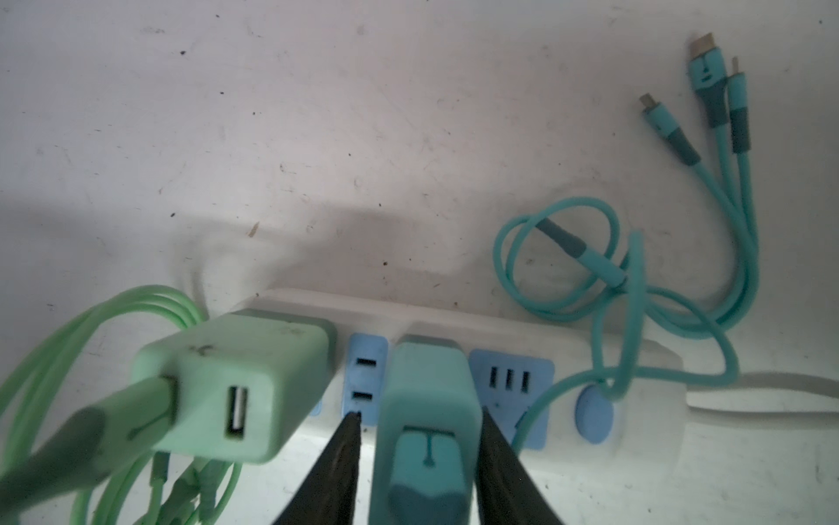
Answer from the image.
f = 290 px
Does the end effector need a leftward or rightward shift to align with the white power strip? right
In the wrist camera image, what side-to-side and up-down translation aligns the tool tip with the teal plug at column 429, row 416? right 4 mm, up 22 mm
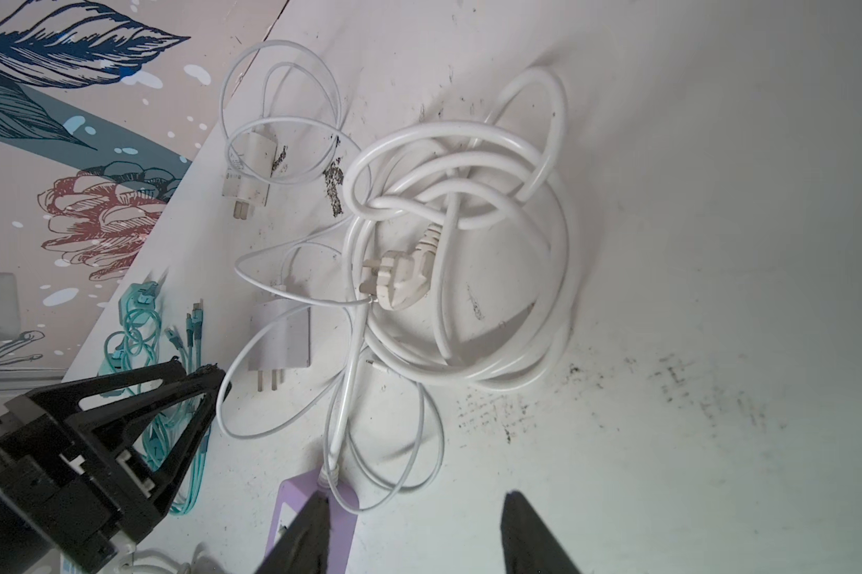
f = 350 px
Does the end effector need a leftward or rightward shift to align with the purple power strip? left
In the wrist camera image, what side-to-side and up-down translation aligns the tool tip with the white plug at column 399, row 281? left 8 mm, up 7 mm
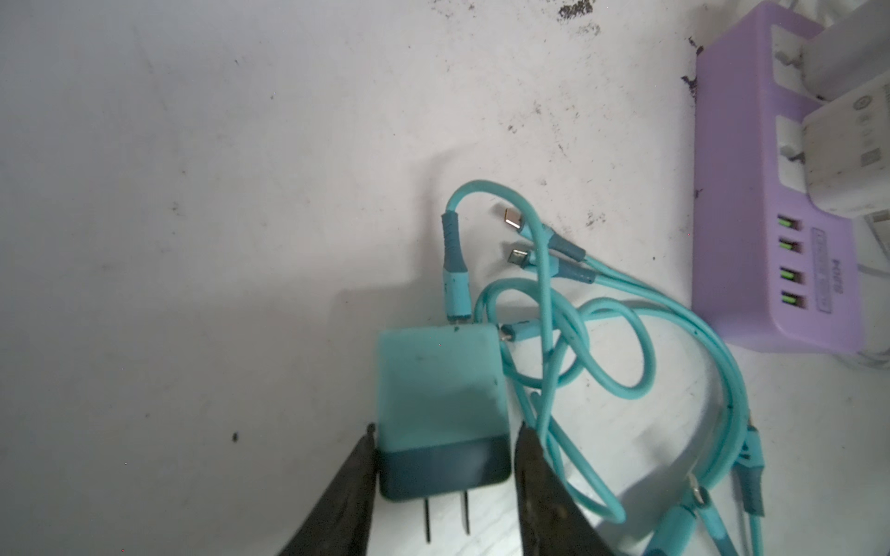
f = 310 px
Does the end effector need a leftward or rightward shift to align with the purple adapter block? right
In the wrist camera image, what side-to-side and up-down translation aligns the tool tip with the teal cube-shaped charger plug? right 1 mm, up 10 mm
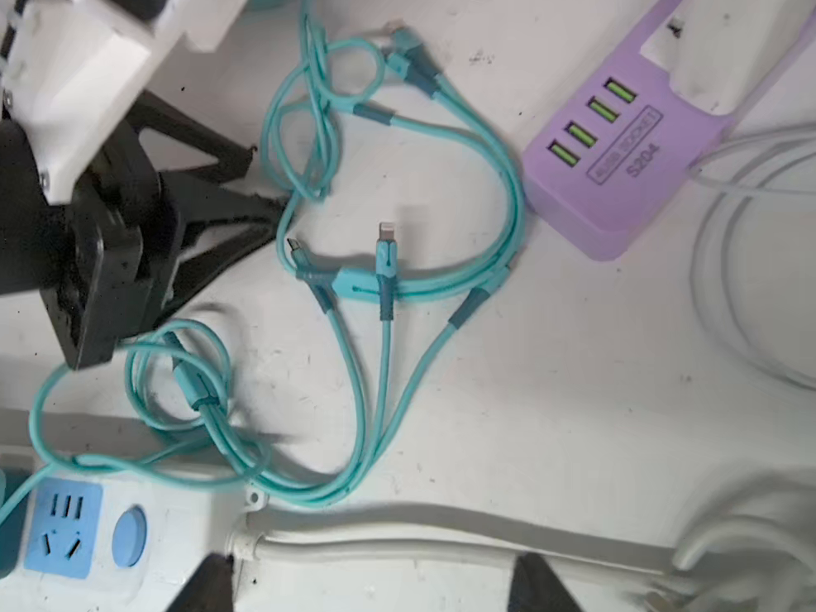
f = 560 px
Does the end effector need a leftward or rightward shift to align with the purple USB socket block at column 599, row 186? right
